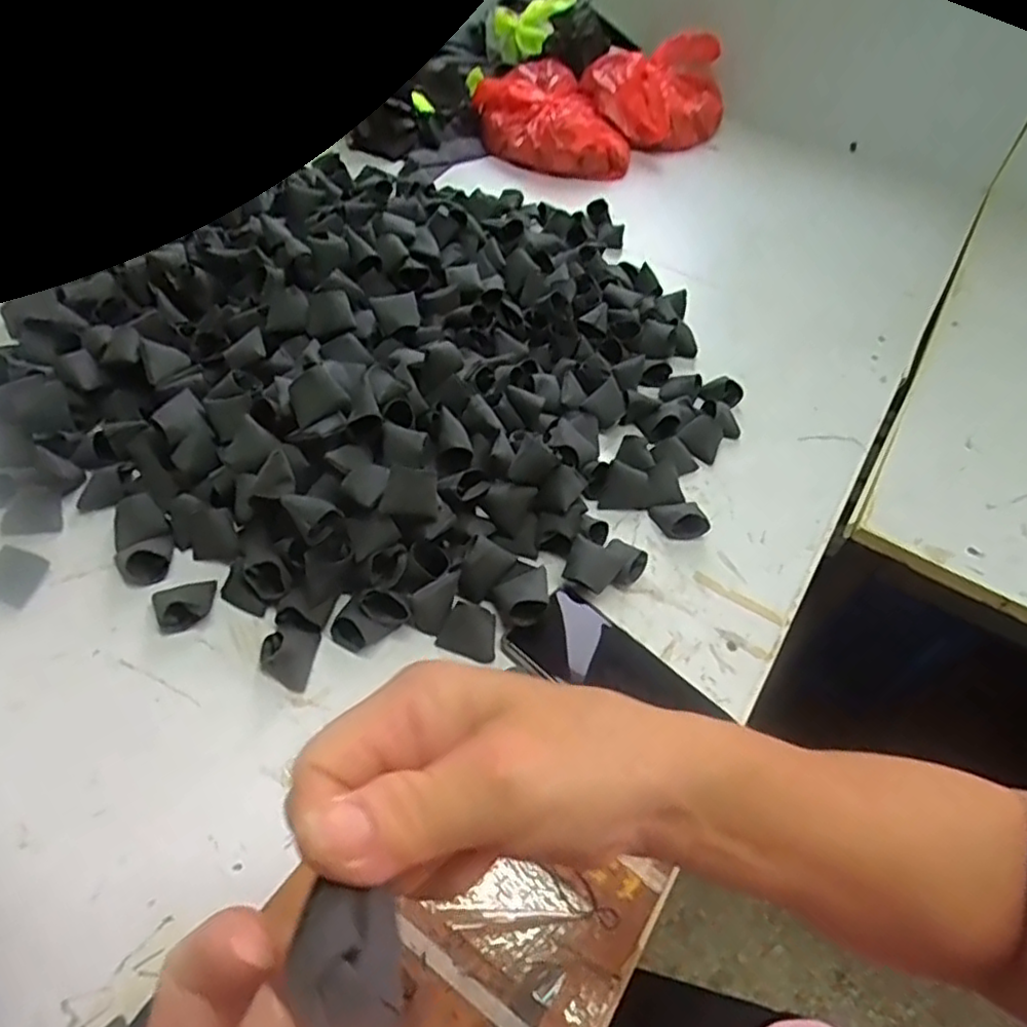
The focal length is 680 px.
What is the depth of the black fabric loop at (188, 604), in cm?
49.1
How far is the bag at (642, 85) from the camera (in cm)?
108.3
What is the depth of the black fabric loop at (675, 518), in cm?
57.7
